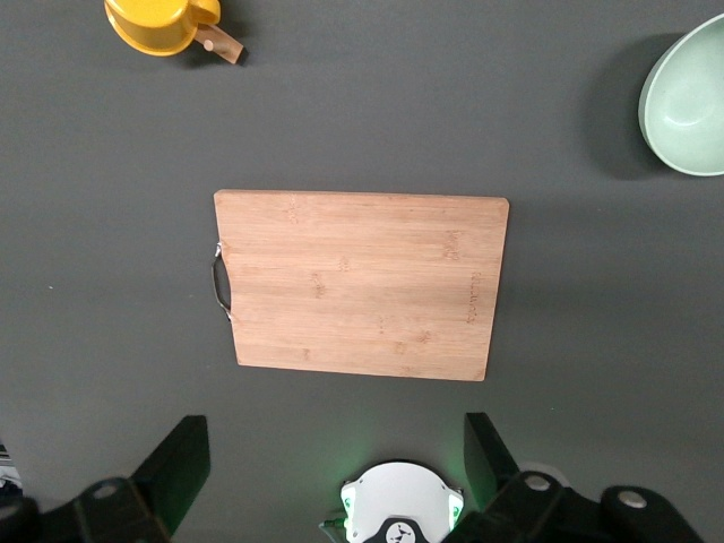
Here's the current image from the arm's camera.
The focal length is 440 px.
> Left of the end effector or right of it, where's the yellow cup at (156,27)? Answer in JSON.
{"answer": "left"}
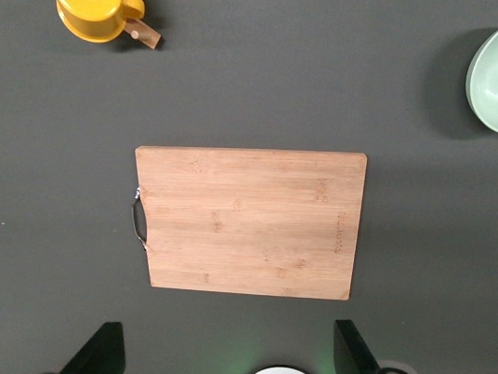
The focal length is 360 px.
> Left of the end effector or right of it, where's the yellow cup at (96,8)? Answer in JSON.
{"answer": "left"}
